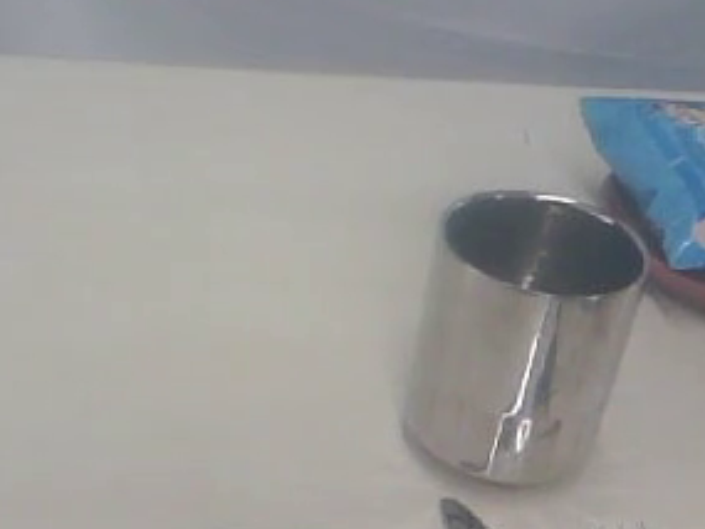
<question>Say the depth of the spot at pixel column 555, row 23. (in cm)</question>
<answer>82.2 cm.</answer>
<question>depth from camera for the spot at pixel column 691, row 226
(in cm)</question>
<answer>50.9 cm.</answer>
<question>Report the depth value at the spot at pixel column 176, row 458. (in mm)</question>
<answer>406 mm.</answer>
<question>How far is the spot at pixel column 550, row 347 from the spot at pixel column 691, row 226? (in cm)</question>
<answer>15.7 cm.</answer>
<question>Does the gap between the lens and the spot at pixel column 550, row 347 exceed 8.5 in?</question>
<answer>Yes.</answer>
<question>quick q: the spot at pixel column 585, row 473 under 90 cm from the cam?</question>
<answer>Yes.</answer>
